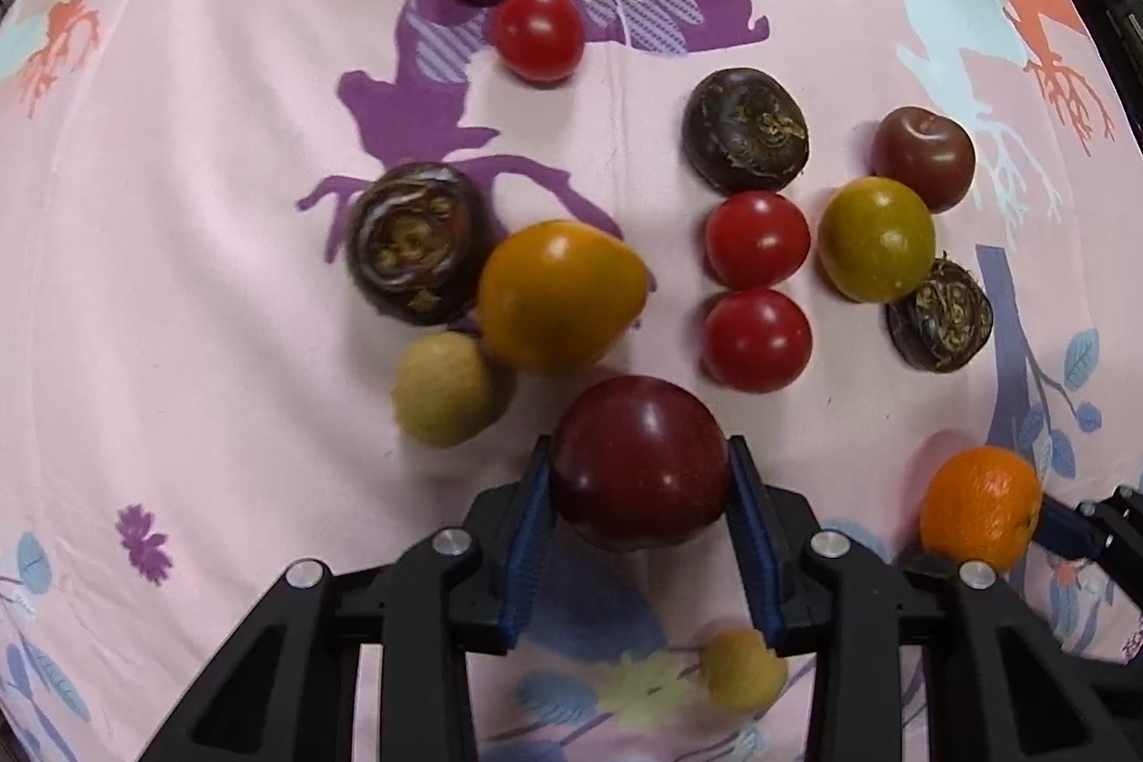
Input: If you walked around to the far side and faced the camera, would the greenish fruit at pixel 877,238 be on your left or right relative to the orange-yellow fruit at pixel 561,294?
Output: left
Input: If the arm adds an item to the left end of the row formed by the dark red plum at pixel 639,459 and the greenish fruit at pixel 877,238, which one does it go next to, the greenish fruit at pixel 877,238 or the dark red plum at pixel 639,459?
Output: the dark red plum
